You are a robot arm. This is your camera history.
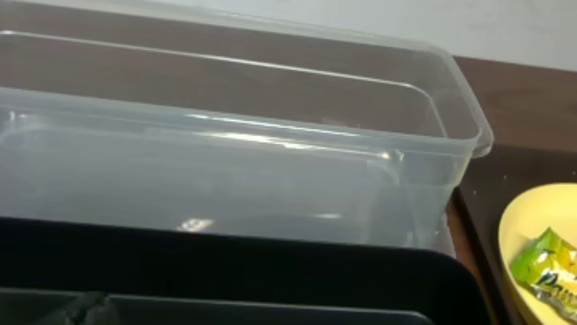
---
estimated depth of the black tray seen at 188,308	11 inches
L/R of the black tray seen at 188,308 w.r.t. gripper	Left
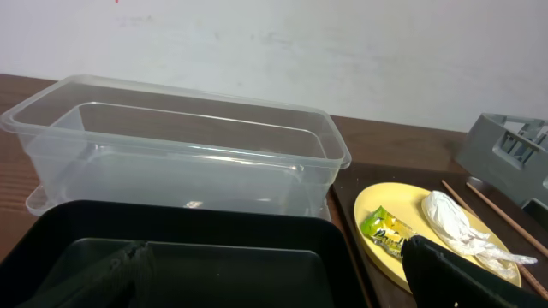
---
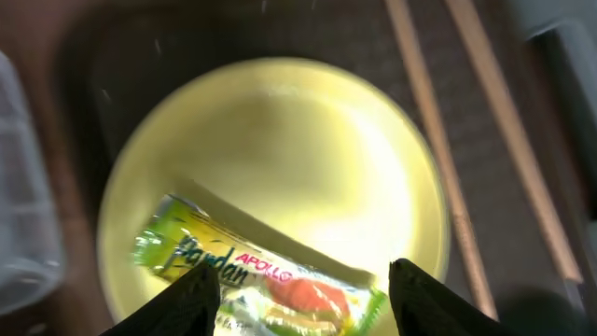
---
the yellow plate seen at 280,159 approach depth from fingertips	4 inches
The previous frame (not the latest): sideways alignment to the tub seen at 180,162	Left 4 inches
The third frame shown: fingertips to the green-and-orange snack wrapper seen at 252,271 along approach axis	2 inches
